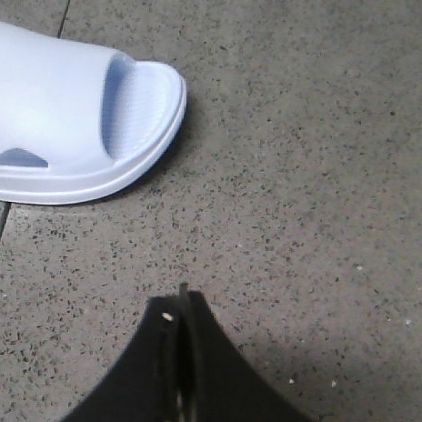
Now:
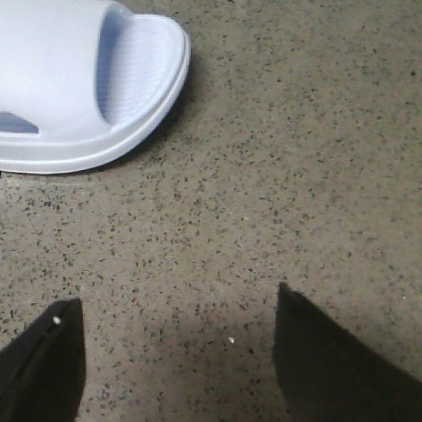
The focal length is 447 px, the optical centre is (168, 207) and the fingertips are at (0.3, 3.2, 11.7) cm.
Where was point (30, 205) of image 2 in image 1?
[37, 234]
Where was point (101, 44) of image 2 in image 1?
[106, 87]
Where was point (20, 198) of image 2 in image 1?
[28, 227]
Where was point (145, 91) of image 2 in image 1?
[146, 129]
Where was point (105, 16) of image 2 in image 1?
[110, 63]
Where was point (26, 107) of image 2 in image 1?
[38, 144]
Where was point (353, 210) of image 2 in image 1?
[339, 238]
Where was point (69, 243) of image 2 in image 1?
[74, 269]
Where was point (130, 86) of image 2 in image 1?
[132, 125]
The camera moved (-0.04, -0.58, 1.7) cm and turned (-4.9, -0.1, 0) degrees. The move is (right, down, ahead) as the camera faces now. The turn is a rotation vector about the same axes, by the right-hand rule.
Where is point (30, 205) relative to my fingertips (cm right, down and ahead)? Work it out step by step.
In image 1: (37, 234)
Lens distortion: small
With the camera's turn undone = (37, 234) rotated by (4.9, 0.1, 0) degrees = (38, 196)
Shift in y = 196 - 205 = -9 px, too small to triangulate
Estimated depth ≈ 23.9 cm
Right of the camera = (x - centre x) * depth / focal length = (30 - 168) * 23.9 / 447 = -7.4 cm
Down from the camera = (y - centre y) * depth / focal length = (205 - 207) * 23.9 / 447 = -0.1 cm
From the fingertips = (right, down, depth) - fingertips = (-7.4, -0.1, 23.9) - (0.3, 3.2, 11.7) = (-7.7, -3.3, 12.2) cm
Between the fingers? no
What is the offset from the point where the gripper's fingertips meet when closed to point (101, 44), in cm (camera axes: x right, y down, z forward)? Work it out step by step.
In image 1: (106, 87)
Lens distortion: small
With the camera's turn undone = (106, 87) rotated by (4.9, 0.1, 0) degrees = (105, 45)
Shift in x = 105 - 101 = 4 px, too small to triangulate
Estimated depth ≈ 23.7 cm
Right of the camera = (x - centre x) * depth / focal length = (101 - 168) * 23.7 / 447 = -3.6 cm
Down from the camera = (y - centre y) * depth / focal length = (44 - 207) * 23.7 / 447 = -8.6 cm
From the fingertips = (right, down, depth) - fingertips = (-3.6, -8.6, 23.7) - (0.3, 3.2, 11.7) = (-3.9, -11.8, 12.0) cm
Between the fingers? no
